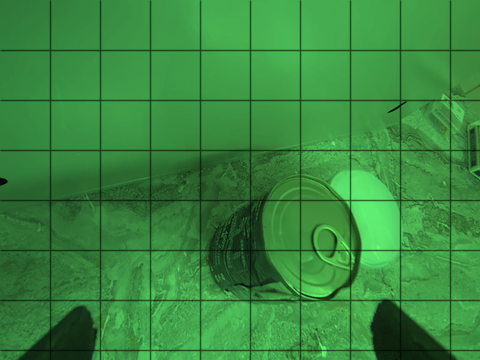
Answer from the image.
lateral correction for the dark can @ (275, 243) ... Right.
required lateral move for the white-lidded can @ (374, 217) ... Right.
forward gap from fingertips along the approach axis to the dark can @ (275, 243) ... 7.3 centimetres.
